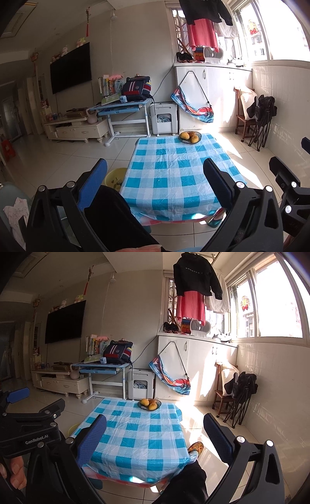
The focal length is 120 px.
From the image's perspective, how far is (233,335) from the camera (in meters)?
1.666

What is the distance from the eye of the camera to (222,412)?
4.559 feet

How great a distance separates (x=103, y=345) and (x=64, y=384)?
0.950 metres

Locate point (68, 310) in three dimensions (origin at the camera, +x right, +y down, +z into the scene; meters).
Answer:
(-1.675, -1.381, 1.544)

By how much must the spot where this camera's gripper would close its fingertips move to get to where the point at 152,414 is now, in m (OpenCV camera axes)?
(-0.017, 0.148, 0.523)

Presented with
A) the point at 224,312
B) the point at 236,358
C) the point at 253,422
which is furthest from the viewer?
the point at 236,358

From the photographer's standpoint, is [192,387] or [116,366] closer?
[116,366]

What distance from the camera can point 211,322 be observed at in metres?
1.762

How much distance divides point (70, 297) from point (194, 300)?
2.386m

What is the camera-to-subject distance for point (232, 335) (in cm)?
166.3

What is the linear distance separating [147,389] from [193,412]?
72.4 cm

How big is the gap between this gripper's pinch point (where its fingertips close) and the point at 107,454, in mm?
352

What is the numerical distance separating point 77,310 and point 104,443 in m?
2.282

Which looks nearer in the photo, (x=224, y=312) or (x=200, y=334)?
(x=224, y=312)

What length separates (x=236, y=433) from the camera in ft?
3.362

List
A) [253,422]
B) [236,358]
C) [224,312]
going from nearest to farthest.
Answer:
[253,422] → [224,312] → [236,358]

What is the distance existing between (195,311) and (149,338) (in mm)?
802

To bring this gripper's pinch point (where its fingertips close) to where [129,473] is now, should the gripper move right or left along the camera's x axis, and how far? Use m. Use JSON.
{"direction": "left", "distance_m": 0.091}

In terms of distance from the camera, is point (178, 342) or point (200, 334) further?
point (200, 334)

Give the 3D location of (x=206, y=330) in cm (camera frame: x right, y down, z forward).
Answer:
(82.5, -82.1, 166.7)

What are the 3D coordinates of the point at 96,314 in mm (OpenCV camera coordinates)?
(-990, -1148, 1613)

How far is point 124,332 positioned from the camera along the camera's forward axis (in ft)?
5.626

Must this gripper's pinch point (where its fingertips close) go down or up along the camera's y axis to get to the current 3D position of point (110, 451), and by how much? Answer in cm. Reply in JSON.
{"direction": "down", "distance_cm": 21.8}

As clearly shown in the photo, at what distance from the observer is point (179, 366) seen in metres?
1.569

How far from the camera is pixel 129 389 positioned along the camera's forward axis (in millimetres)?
1702

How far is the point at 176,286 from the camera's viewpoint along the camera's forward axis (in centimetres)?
109.1

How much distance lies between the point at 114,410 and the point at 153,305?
1654 millimetres
